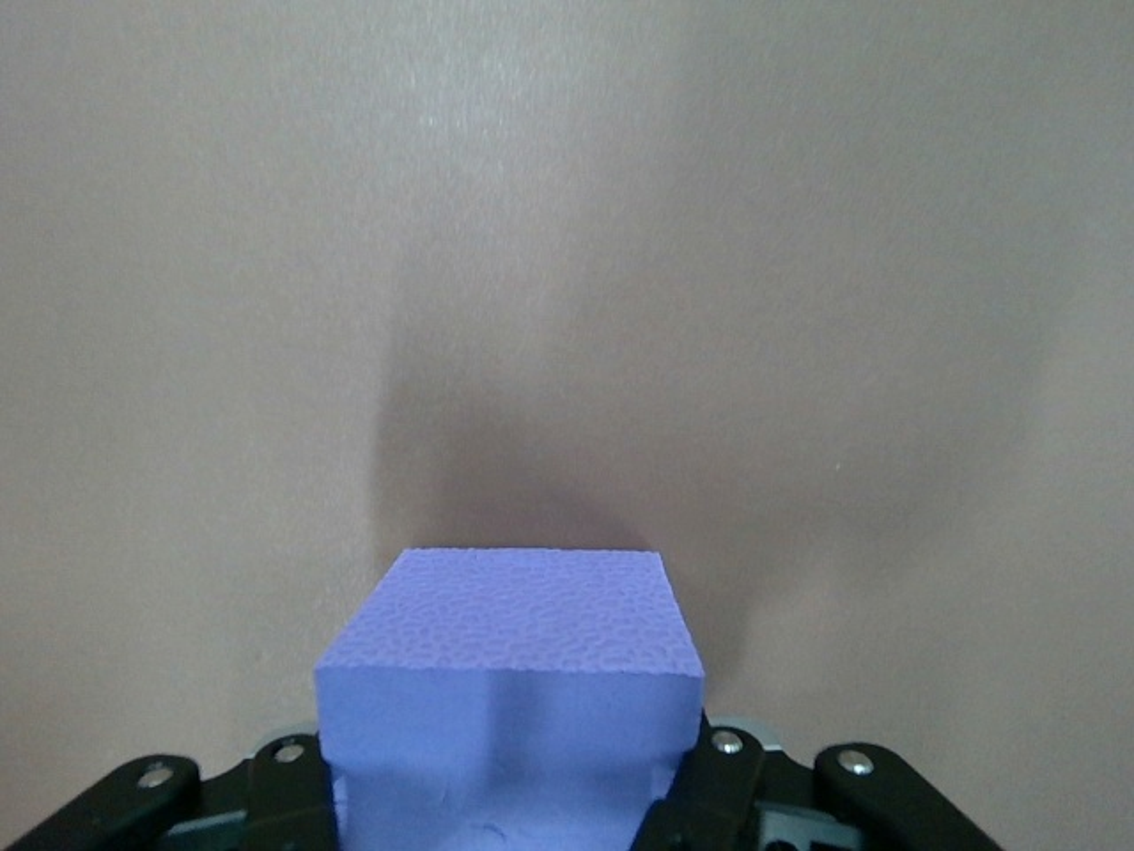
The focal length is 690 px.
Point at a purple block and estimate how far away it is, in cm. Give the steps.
Position in the image: (509, 692)
Endpoints: (318, 700), (700, 700)
Apparent span = 700 - 318 = 382 px
Actual span: about 5.8 cm
Distance = focal length * actual span / apparent span = 690 * 5.8 / 382 = 10.5 cm
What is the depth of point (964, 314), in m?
0.153
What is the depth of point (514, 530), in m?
0.166
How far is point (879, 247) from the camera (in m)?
0.151
